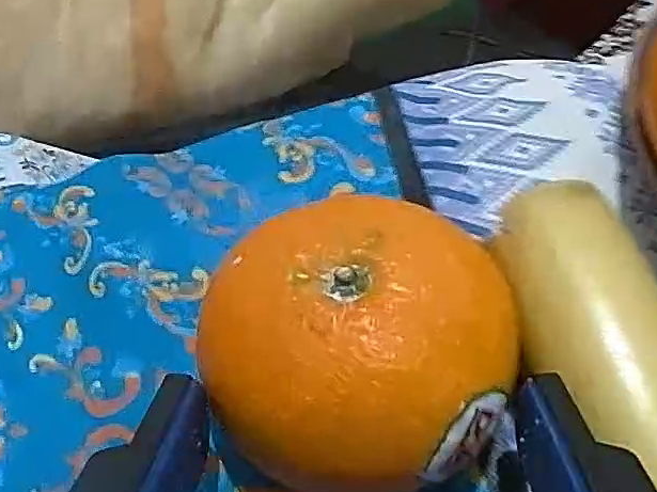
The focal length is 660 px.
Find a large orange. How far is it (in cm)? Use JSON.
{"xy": [357, 344], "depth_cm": 10.7}
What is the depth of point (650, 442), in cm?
10.7
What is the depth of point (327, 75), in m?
0.352
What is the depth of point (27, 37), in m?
0.328
